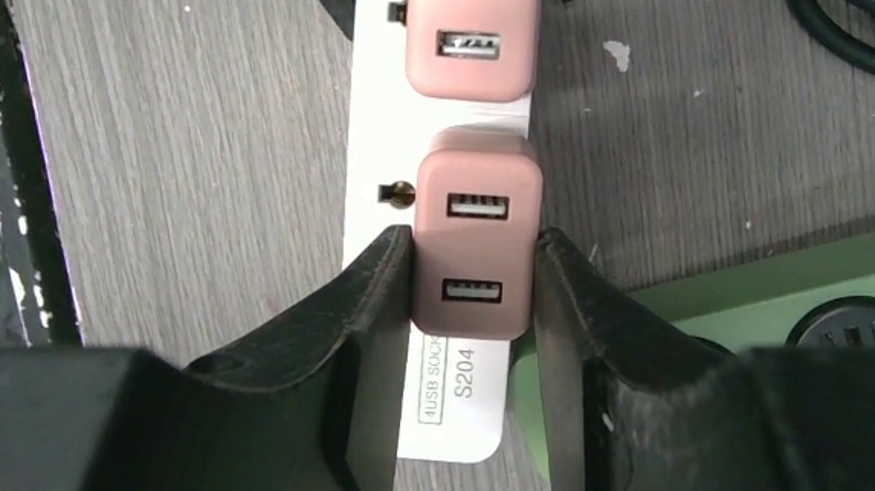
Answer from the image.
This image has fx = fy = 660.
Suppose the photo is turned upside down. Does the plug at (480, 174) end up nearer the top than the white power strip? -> no
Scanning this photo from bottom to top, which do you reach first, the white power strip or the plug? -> the white power strip
